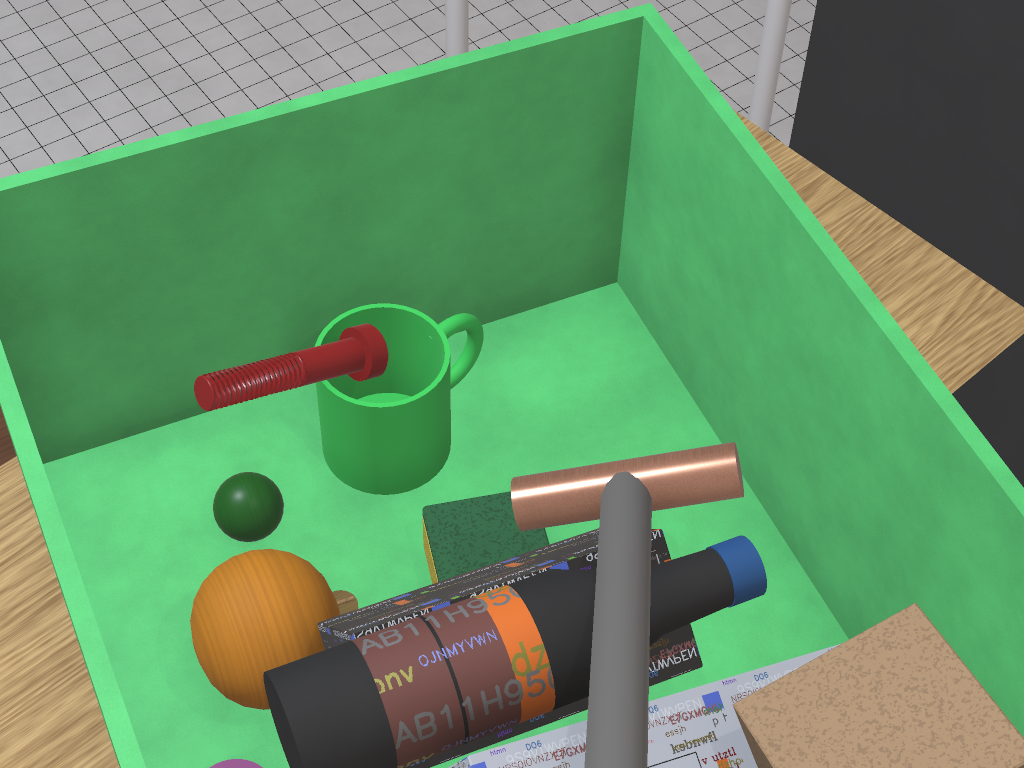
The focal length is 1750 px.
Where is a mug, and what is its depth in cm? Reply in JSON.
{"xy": [402, 428], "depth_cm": 98.1}
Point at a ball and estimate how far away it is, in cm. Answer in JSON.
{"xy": [248, 506], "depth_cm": 97.5}
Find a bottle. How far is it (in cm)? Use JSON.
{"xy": [479, 662], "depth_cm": 75.7}
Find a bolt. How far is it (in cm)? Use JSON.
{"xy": [296, 369], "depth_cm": 94.9}
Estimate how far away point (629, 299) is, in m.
1.13
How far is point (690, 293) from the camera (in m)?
1.03
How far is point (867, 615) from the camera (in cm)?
93.9
